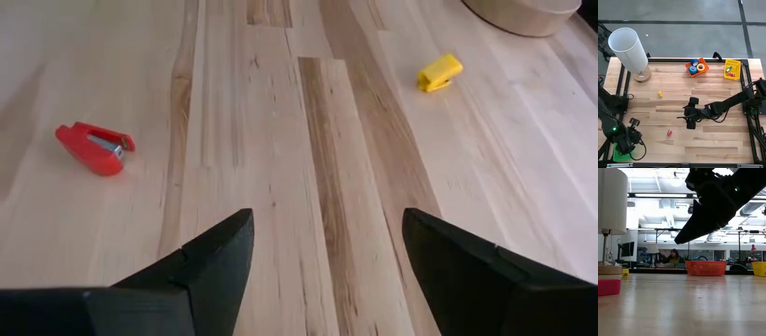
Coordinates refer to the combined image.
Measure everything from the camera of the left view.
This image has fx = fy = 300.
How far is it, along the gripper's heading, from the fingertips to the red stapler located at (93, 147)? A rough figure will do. 8 centimetres
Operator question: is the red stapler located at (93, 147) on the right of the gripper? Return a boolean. false
